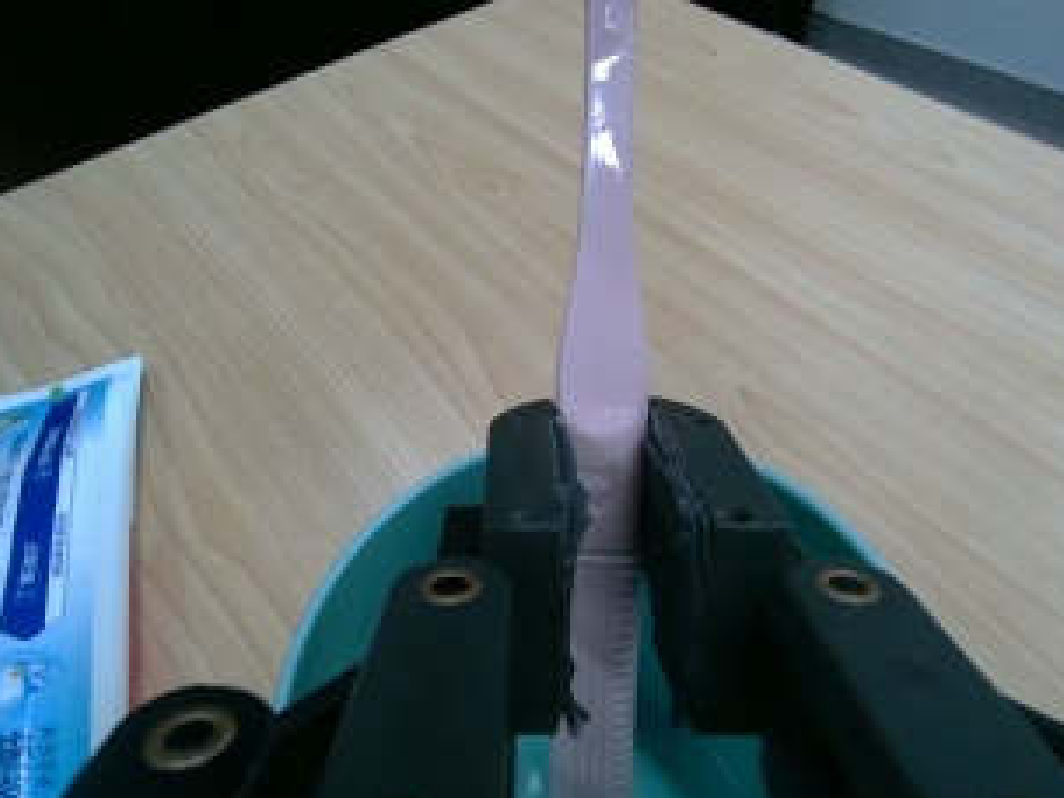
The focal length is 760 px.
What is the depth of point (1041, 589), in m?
0.206
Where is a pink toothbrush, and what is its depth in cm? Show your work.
Location: (600, 330)
Edges: (560, 419), (644, 420)
Apparent size = sqrt((644 - 560)^2 + (420 - 419)^2) = 84 px
Physical size: about 1.0 cm
Depth = focal length * physical size / apparent size = 760 * 1.0 / 84 = 9.0 cm
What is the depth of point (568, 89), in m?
0.394
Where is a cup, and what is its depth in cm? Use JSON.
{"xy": [355, 593], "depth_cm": 10.5}
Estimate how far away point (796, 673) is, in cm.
6.7
